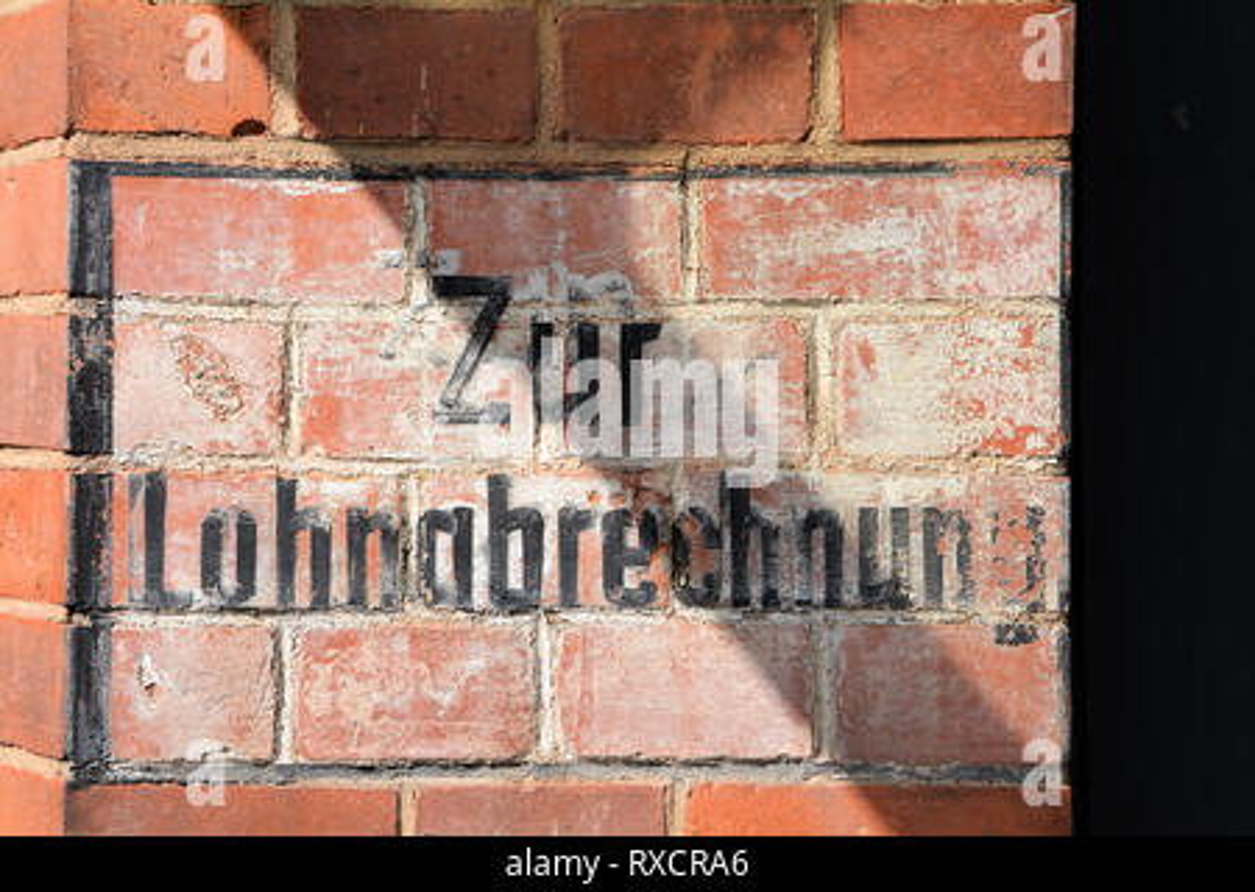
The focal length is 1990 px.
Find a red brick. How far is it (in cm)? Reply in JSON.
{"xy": [868, 812], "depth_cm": 98.7}
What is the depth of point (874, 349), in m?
0.985
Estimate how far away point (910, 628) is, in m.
0.984
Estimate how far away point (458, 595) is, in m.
0.986
